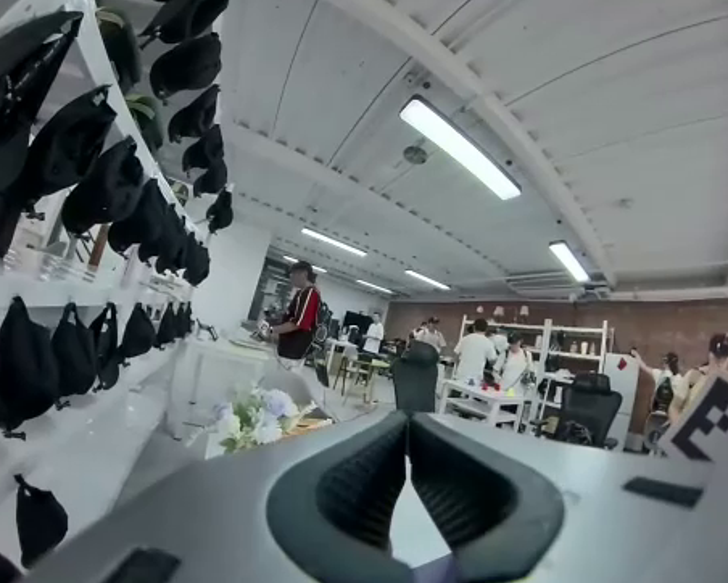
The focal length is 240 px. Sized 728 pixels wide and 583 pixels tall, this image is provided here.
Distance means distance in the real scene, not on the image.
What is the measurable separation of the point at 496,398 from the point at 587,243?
7.283 ft

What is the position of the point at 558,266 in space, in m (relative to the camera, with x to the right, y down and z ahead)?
(3.403, -0.459, 3.471)

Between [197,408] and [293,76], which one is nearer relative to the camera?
[293,76]

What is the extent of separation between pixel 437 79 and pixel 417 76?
145mm

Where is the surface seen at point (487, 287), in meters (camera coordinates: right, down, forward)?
(2.565, -0.088, 4.672)

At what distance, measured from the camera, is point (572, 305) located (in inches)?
139.97

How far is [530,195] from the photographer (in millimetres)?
2208

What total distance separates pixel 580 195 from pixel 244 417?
10.291 ft

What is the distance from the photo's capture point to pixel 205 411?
2095 millimetres

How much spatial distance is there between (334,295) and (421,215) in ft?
9.914

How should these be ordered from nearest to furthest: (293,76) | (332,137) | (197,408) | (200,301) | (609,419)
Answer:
(609,419) < (293,76) < (197,408) < (332,137) < (200,301)

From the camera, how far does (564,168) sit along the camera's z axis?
165.4 cm

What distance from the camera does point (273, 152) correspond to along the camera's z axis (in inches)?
105.45

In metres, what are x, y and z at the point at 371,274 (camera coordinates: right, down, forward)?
(0.157, -0.384, 5.523)

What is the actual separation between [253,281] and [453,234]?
14.590 ft

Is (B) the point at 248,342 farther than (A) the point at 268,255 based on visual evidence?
No

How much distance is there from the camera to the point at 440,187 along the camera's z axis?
105.77 inches

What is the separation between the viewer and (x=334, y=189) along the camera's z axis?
3024mm

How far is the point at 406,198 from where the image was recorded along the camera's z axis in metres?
3.167

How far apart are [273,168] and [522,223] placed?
3.559 meters

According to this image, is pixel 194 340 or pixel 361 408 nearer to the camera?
pixel 194 340

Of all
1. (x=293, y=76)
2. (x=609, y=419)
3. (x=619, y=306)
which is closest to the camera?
(x=609, y=419)

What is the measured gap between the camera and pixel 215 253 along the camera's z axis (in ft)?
16.850
